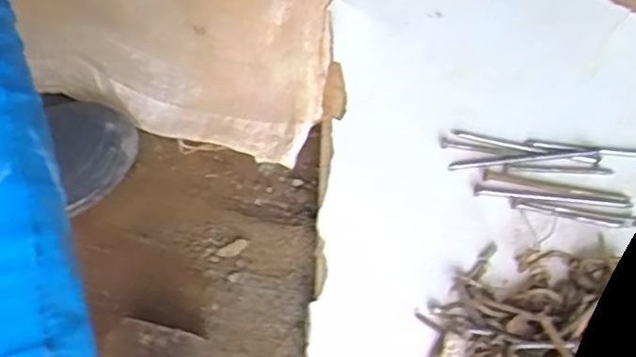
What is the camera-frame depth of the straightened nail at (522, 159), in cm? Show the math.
Opposite edges: (448, 166), (597, 150)
Physical span across the view ~ 10.5 cm
Apparent span = sqrt((597 - 448)**2 + (166 - 150)**2) = 150 px
Focal length ~ 610 px
Distance = focal length * physical span / apparent span = 610 * 10.5 / 150 = 42.7 cm
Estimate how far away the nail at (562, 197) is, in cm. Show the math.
Opposite edges: (473, 189), (631, 203)
Physical span across the view ~ 10.7 cm
Apparent span = sqrt((631 - 473)**2 + (203 - 189)**2) = 159 px
Distance = focal length * physical span / apparent span = 610 * 10.7 / 159 = 41.1 cm
